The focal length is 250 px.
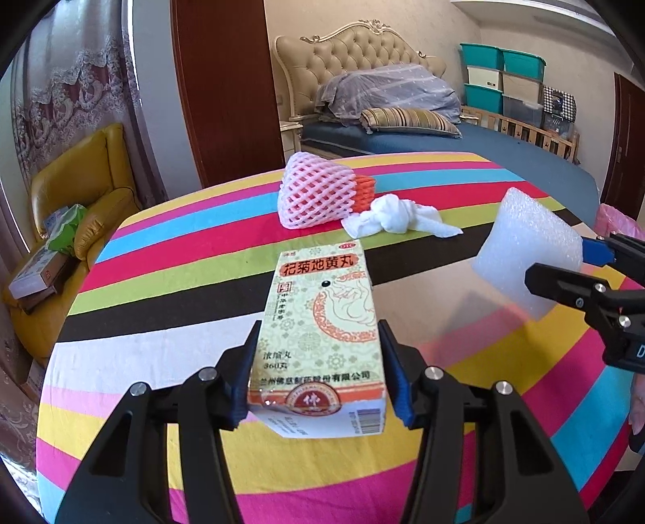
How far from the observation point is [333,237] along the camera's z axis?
0.247 meters

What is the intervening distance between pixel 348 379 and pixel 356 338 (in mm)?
18

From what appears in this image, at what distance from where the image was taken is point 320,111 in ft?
5.116

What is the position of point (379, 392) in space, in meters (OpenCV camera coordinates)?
(0.019, 0.043, 0.075)

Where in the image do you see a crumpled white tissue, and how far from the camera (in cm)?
[399, 220], 21.8 cm

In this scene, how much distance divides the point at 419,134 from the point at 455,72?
2432mm

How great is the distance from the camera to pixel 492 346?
136mm

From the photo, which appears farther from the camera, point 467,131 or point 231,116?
point 467,131

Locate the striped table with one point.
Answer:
[161,250]

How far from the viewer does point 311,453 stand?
0.344ft

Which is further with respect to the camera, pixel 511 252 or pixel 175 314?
pixel 175 314

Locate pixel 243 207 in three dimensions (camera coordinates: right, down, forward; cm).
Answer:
(-10.9, -7.8, 32.6)

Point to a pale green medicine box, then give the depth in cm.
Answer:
[323,323], 10.4 cm

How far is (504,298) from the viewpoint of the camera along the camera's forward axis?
0.542 feet

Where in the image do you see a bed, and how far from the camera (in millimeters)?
(444, 142), 1028 millimeters

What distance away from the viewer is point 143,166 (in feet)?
3.911

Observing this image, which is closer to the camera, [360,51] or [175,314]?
[175,314]

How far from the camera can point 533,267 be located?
0.099 m

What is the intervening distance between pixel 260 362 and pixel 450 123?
60.38 inches

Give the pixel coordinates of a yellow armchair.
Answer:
(81,190)

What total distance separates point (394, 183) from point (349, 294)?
277 millimetres

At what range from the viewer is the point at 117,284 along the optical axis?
0.230 m
